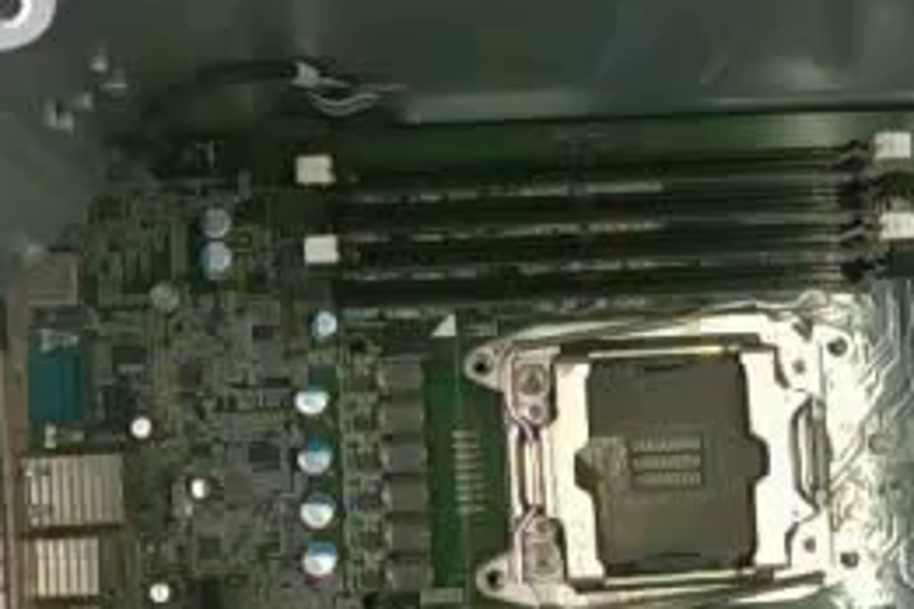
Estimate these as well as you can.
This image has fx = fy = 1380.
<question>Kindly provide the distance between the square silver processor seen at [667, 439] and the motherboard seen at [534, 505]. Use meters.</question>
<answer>0.039 m</answer>
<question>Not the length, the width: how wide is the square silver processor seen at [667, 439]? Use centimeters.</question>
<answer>8.3 cm</answer>
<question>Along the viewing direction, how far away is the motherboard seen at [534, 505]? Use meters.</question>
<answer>0.356 m</answer>
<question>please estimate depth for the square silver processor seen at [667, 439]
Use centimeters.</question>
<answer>35.9 cm</answer>
